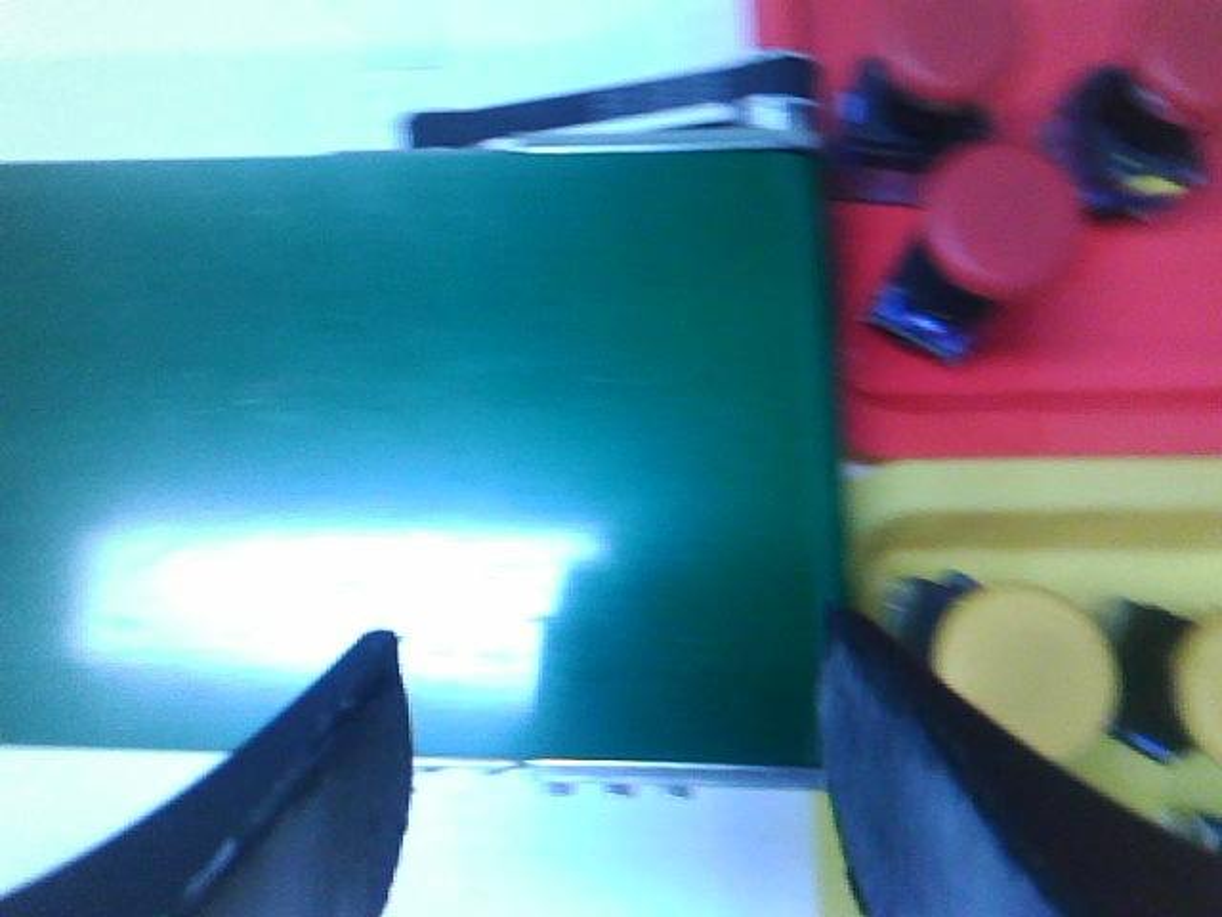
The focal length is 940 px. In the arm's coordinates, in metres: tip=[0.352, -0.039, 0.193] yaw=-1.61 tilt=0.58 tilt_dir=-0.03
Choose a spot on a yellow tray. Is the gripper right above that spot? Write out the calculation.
Yellow tray: at (917, 518)
Going straight down, the gripper lands at: (628, 674)
Error right in the picture ≈ 0.083 m
Error up in the picture ≈ 0.041 m
Picture right, in the arm's axes = (cos(yaw), sin(yaw)) = (cos(-1.61), sin(-1.61)) = (-0.039, -0.999)
Picture up, in the arm's axes = (-sin(yaw), cos(yaw)) = (0.999, -0.039)
Move = error right · picture right + error up · picture up = 0.083 · (-0.039, -0.999) + 0.041 · (0.999, -0.039) = (0.038, -0.085) m
Goal = tip + move = (0.352, -0.039) + (0.038, -0.085) = (0.390, -0.124) m
Length of the move = √(0.038² + (-0.085)²) = 0.093 m
Lined up (within 0.02 m)? 0.093 ≥ 0.02, so no
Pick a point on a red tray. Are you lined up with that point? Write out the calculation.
Red tray: at (1070, 383)
Going straight down, the gripper lands at: (628, 674)
Error right in the picture ≈ 0.141 m
Error up in the picture ≈ 0.086 m
Picture right, in the arm's axes = (cos(yaw), sin(yaw)) = (cos(-1.61), sin(-1.61)) = (-0.039, -0.999)
Picture up, in the arm's axes = (-sin(yaw), cos(yaw)) = (0.999, -0.039)
Move = error right · picture right + error up · picture up = 0.141 · (-0.039, -0.999) + 0.086 · (0.999, -0.039) = (0.080, -0.144) m
Goal = tip + move = (0.352, -0.039) + (0.080, -0.144) = (0.432, -0.183) m
Length of the move = √(0.080² + (-0.144)²) = 0.165 m
Lined up (within 0.02 m)? 0.165 ≥ 0.02, so no
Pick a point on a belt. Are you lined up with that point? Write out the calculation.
Belt: at (384, 383)
Going straight down, the gripper lands at: (628, 674)
Error right in the picture ≈ -0.060 m
Error up in the picture ≈ 0.071 m
Picture right, in the arm's axes = (cos(yaw), sin(yaw)) = (cos(-1.61), sin(-1.61)) = (-0.039, -0.999)
Picture up, in the arm's axes = (-sin(yaw), cos(yaw)) = (0.999, -0.039)
Move = error right · picture right + error up · picture up = -0.060 · (-0.039, -0.999) + 0.071 · (0.999, -0.039) = (0.073, 0.057) m
Goal = tip + move = (0.352, -0.039) + (0.073, 0.057) = (0.425, 0.018) m
Length of the move = √(0.073² + 0.057²) = 0.093 m
Lined up (within 0.02 m)? 0.093 ≥ 0.02, so no
